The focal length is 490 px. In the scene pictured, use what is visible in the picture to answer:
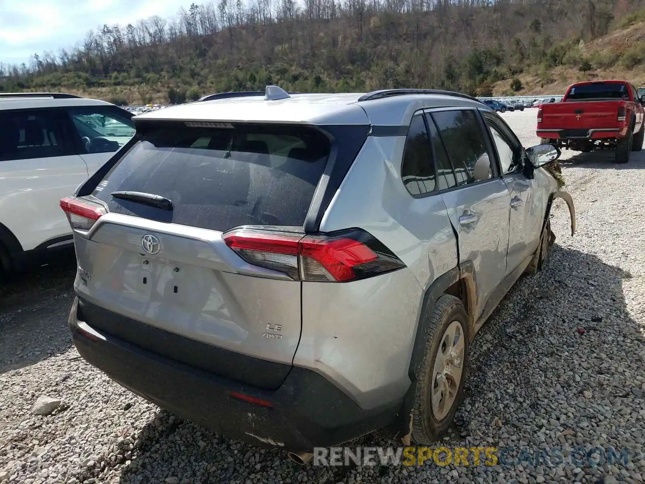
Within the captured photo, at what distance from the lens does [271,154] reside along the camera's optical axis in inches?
82.7

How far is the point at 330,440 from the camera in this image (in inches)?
76.4

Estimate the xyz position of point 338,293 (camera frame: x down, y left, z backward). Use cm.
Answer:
(20, -6, -185)

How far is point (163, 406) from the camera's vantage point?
2.21 meters

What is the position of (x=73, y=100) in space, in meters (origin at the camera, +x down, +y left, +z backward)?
(-1.51, 2.64, -5.18)

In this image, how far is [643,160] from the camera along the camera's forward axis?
1194 centimetres

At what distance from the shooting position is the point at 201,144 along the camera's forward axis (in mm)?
2324

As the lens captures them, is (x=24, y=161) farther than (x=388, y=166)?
Yes

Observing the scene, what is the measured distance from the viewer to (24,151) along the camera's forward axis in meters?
4.54

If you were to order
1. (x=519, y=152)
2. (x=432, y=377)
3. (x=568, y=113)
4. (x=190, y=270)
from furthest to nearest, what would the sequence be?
(x=568, y=113) → (x=519, y=152) → (x=432, y=377) → (x=190, y=270)

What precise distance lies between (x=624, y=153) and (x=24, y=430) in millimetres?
12551

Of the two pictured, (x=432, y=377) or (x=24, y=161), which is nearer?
(x=432, y=377)

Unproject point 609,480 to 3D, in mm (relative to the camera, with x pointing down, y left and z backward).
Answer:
(1151, -1384, -2344)

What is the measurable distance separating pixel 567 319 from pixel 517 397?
4.24 ft

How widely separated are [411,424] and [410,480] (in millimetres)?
322

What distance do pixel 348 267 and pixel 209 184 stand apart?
75 centimetres

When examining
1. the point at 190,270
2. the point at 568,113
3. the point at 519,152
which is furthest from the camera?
the point at 568,113

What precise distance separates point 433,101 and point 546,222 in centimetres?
251

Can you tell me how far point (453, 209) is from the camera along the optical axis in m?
2.62

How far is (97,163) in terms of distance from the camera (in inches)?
195

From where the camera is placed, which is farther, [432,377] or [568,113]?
[568,113]

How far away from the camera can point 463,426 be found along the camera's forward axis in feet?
9.05

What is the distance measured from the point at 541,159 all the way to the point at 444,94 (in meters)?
1.39
